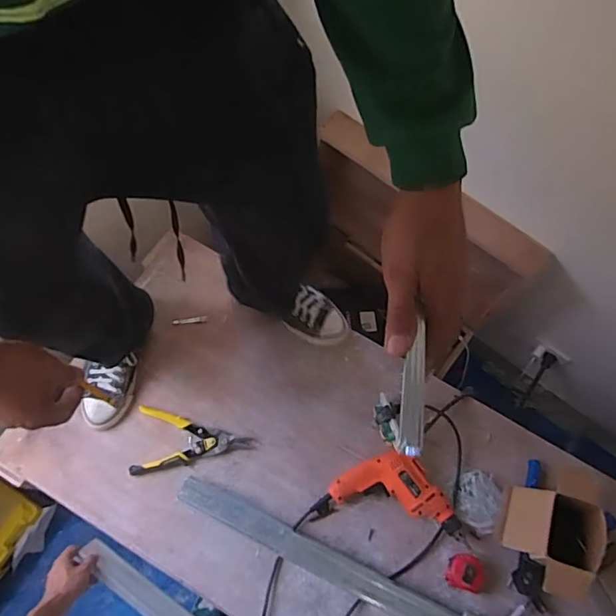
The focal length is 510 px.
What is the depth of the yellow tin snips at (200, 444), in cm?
104.6
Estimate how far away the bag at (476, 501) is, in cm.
101.8
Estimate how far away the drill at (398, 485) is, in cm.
101.9
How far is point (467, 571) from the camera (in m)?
0.938
